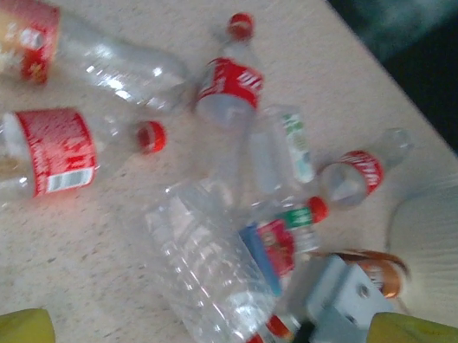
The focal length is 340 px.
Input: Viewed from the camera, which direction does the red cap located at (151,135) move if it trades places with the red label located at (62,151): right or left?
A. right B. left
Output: B.
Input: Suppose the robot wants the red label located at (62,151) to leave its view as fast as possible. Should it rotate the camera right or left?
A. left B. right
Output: B.
